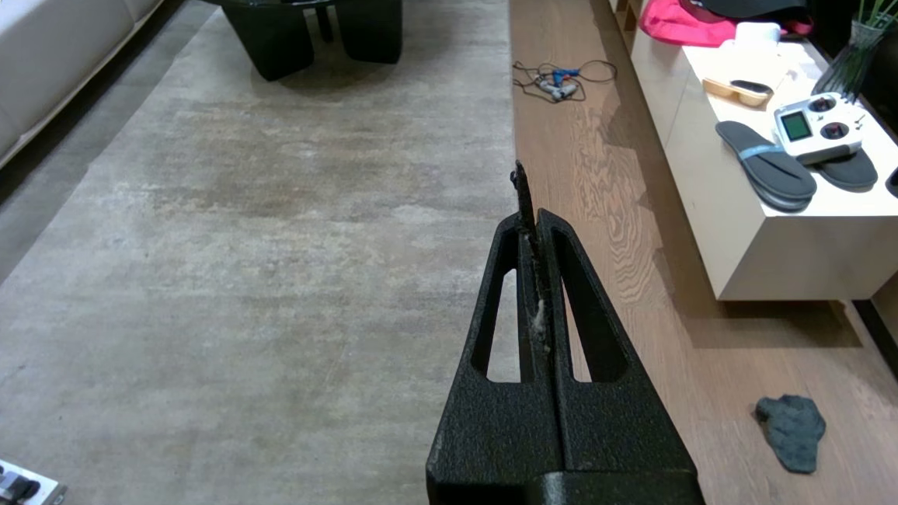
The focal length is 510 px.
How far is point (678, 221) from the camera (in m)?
1.528
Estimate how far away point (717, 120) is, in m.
1.193
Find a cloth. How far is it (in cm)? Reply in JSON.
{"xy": [791, 430], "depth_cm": 107.5}
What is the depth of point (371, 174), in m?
1.645
